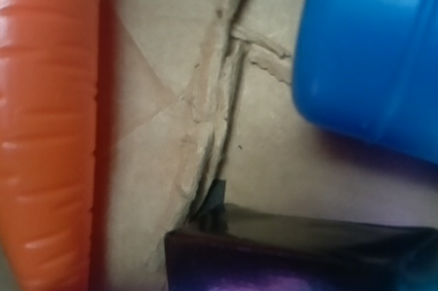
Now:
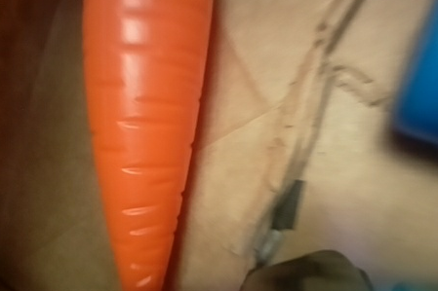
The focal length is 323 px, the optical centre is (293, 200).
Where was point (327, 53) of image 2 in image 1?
[232, 25]
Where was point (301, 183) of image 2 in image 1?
[222, 183]
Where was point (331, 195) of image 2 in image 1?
[255, 194]
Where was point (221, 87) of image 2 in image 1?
[117, 76]
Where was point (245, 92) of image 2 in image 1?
[144, 81]
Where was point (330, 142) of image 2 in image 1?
[248, 133]
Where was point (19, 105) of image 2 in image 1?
out of view
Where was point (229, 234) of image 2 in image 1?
[147, 246]
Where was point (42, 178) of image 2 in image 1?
out of view
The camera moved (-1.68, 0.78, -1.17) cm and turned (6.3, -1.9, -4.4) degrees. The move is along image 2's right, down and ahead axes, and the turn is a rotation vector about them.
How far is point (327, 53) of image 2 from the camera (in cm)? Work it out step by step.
In image 1: (232, 25)
Lens distortion: too large to triangulate
Depth by eye ≈ 8.3 cm
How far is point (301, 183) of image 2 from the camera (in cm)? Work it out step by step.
In image 1: (222, 183)
Lens distortion: small
With the camera's turn undone = (222, 183) rotated by (-6.3, 1.9, 4.4) degrees = (233, 214)
Disparity in x = 233 − 301 = -68 px
Pixels from centre = 233 − 293 = -60 px
Depth = (focal length × move right − pixels from centre × move ahead) / disparity = (323 × (-1.68) − (-60) × (-1.17)) / (-68) = (-542.64 − 70.2) / (-68) = -612.84 / (-68) = 9.0 cm
